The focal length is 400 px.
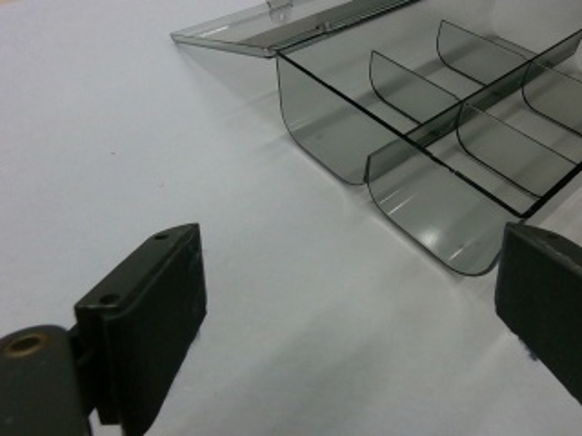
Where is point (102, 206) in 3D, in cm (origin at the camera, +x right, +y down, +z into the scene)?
(-8.3, -0.5, 18.1)

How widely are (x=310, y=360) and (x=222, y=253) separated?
0.056 meters

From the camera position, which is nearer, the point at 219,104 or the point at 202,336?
the point at 202,336

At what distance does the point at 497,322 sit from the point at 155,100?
0.209 meters

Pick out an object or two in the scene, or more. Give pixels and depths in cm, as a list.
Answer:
- box [481,117]: 17.4 cm

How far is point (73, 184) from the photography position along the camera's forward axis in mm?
191

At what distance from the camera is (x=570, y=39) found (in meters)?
0.212

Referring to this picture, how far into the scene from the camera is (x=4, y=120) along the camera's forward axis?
0.226 m

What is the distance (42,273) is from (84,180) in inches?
2.01

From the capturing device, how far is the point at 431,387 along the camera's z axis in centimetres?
12.4

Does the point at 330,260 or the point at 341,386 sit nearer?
the point at 341,386

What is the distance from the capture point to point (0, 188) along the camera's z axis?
0.192m

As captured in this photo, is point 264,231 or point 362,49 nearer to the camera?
point 264,231

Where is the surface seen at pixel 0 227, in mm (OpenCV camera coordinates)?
(-122, 4, 175)

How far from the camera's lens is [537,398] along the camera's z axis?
0.119 metres

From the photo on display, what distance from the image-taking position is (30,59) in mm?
268

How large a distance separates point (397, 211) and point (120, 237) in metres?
0.115

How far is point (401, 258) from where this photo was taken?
15.6cm
